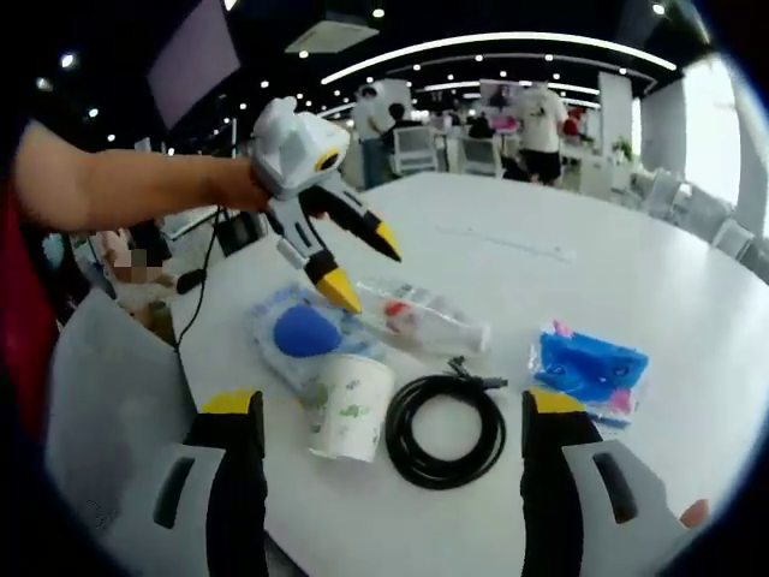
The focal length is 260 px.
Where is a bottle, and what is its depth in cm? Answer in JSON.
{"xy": [412, 313], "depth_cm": 26.8}
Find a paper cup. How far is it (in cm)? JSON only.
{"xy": [358, 384], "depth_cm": 18.6}
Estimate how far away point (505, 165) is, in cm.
218.4
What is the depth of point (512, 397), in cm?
21.2
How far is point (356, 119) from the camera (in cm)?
315.1
